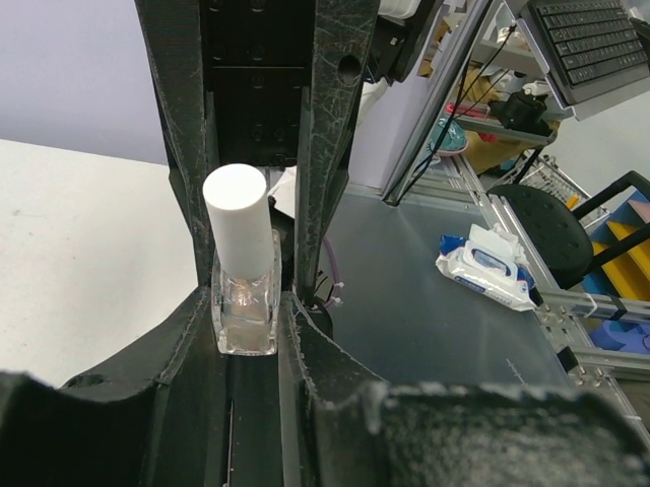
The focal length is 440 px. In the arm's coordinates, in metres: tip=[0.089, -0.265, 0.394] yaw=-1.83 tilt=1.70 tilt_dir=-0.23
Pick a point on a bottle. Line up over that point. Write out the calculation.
Bottle: at (245, 273)
Where the gripper would land: (247, 298)
Error right in the picture ≈ -0.004 m
Error up in the picture ≈ -0.010 m (as if seen from straight overhead; perspective puts the point's pixel above the landing spot)
Picture right, in the arm's axes = (cos(yaw), sin(yaw)) = (cos(-1.83), sin(-1.83)) = (-0.256, -0.967)
Picture up, in the arm's axes = (-sin(yaw), cos(yaw)) = (0.967, -0.256)
Move = error right · picture right + error up · picture up = -0.004 · (-0.256, -0.967) + (-0.010) · (0.967, -0.256) = (-0.009, 0.006) m
Goal = tip + move = (0.089, -0.265) + (-0.009, 0.006) = (0.080, -0.259) m
Distance to move = √((-0.009)² + 0.006²) = 0.011 m
Already lined up (within 0.02 m)? 0.011 < 0.02, so yes
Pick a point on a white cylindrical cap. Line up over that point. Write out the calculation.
White cylindrical cap: at (234, 188)
Where the gripper would land: (247, 298)
Error right in the picture ≈ -0.012 m
Error up in the picture ≈ -0.010 m (as if seen from straight overhead; perspective puts the point's pixel above the landing spot)
Picture right, in the arm's axes = (cos(yaw), sin(yaw)) = (cos(-1.83), sin(-1.83)) = (-0.256, -0.967)
Picture up, in the arm's axes = (-sin(yaw), cos(yaw)) = (0.967, -0.256)
Move = error right · picture right + error up · picture up = -0.012 · (-0.256, -0.967) + (-0.010) · (0.967, -0.256) = (-0.007, 0.014) m
Goal = tip + move = (0.089, -0.265) + (-0.007, 0.014) = (0.082, -0.251) m
Distance to move = √((-0.007)² + 0.014²) = 0.016 m
Already lined up (within 0.02 m)? 0.016 < 0.02, so yes
